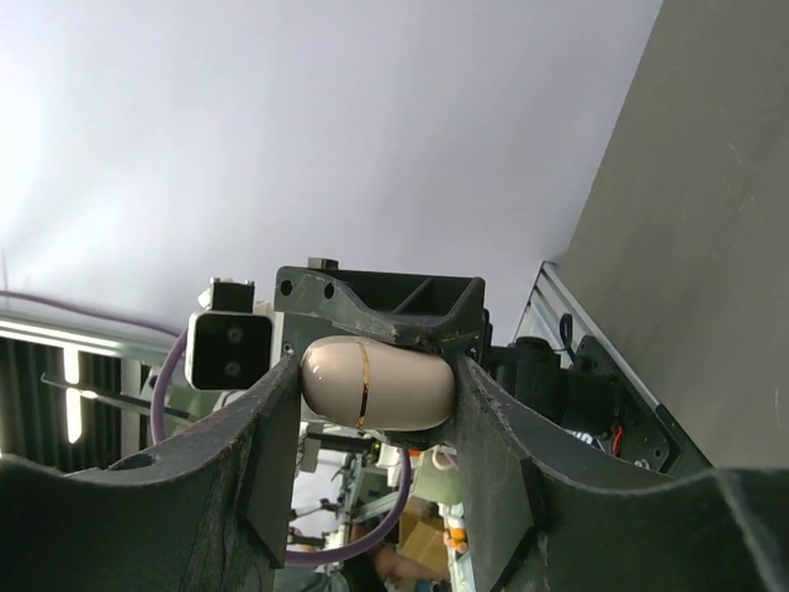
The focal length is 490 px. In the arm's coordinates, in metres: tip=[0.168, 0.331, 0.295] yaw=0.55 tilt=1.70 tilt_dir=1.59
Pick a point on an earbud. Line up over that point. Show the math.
Earbud: pixel (360, 382)
Going straight down, the gripper lands: right of the picture
Error right in the picture: about 0.005 m (measured parallel to the ground, though from here the point appears left of the landing spot)
Error up in the picture: about -0.023 m
Picture right, in the arm's axes = (cos(yaw), sin(yaw)) = (cos(0.55), sin(0.55)) = (0.853, 0.523)
Picture up, in the arm's axes = (-sin(yaw), cos(yaw)) = (-0.523, 0.853)
Move = error right * picture right + error up * picture up = 0.005 * (0.853, 0.523) + (-0.023) * (-0.523, 0.853) = (0.016, -0.017) m
Target = tip + move = (0.168, 0.331) + (0.016, -0.017) = (0.184, 0.314) m
Distance to move = sqrt(0.016^2 + (-0.017)^2) = 0.023 m
Lined up to begin with (within 0.02 m)? 0.023 >= 0.02, so no
